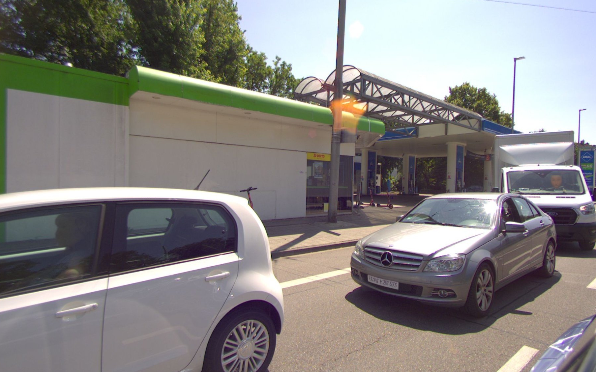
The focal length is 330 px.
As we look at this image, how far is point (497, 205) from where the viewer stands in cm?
542

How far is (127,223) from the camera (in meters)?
2.53

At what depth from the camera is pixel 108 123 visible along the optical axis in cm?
790

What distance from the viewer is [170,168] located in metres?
9.10

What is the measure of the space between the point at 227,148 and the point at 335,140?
377 cm

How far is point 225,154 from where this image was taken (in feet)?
33.4

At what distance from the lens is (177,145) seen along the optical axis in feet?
30.2

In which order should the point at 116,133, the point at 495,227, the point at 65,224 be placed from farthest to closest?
1. the point at 116,133
2. the point at 495,227
3. the point at 65,224

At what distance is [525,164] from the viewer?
10.1 metres

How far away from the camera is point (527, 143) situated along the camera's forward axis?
10.5 meters

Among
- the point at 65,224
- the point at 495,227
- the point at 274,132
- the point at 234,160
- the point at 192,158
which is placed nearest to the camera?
the point at 65,224

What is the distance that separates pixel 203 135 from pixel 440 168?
146ft

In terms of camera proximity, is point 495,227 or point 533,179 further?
point 533,179

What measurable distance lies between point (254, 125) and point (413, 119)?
1248 centimetres

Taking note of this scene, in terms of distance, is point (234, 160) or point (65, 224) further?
point (234, 160)

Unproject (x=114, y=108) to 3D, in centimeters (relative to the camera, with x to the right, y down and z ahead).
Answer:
(-449, -182, 797)

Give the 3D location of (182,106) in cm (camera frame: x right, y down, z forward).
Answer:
(-329, -216, 927)

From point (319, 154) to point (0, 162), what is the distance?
30.3 ft

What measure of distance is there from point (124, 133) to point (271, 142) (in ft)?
15.2

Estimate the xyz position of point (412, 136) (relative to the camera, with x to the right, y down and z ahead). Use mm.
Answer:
(8673, -3601, 24722)

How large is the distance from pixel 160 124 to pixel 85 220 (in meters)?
7.40

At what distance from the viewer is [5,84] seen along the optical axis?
669 cm

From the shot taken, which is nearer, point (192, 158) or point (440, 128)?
point (192, 158)
